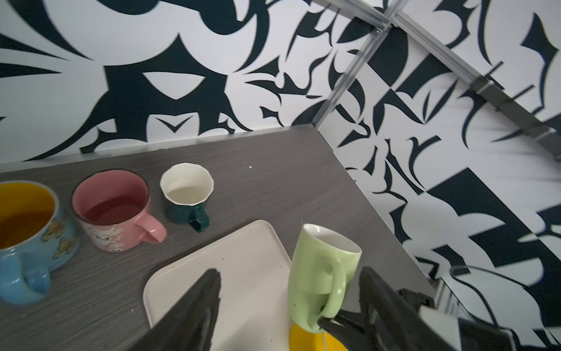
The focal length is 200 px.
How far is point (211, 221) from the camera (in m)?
0.45
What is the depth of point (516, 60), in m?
0.47
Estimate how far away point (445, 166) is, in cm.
61.3
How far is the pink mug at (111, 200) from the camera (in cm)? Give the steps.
Physical span: about 13.0 cm
Edges: (100, 171), (131, 247)
Span in pixels = sqrt((131 - 100)^2 + (247 - 171)^2) = 82 px
Distance = focal length * physical span / span in pixels = 200 * 13.0 / 82 = 31.7 cm
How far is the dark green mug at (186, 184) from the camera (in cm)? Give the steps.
Physical span: about 10.9 cm
Edges: (182, 223), (189, 163)
Span in pixels = sqrt((189 - 182)^2 + (223 - 163)^2) = 60 px
Distance = focal length * physical span / span in pixels = 200 * 10.9 / 60 = 36.3 cm
